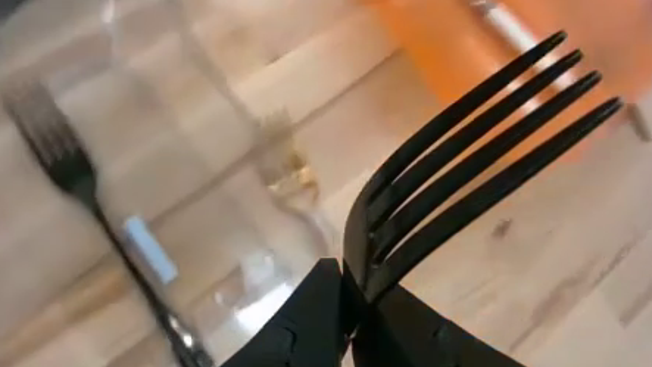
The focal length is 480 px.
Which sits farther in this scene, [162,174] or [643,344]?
[643,344]

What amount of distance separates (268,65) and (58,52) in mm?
117

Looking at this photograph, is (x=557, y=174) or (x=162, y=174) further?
(x=557, y=174)

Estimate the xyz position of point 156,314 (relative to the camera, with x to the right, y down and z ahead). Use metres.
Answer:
(-0.092, 0.071, 0.253)

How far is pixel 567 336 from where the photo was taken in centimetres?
35.1

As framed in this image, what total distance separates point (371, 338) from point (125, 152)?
216 millimetres

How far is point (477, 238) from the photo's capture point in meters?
0.332

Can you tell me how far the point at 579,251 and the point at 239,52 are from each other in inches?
11.20

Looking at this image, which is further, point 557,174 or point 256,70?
point 557,174

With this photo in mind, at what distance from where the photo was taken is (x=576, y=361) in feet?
1.154

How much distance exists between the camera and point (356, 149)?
0.307 metres

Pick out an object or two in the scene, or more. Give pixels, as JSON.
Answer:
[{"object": "dark fork", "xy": [476, 126]}, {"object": "tines", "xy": [520, 95]}]

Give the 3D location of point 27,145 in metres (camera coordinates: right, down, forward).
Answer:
(-0.156, -0.020, 0.239)

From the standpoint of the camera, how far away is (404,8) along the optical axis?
329mm

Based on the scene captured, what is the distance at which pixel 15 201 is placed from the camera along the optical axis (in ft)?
0.772

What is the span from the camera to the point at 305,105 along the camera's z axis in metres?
0.297

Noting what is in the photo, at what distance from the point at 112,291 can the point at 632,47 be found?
0.432m

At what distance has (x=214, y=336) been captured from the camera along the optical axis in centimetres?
26.2
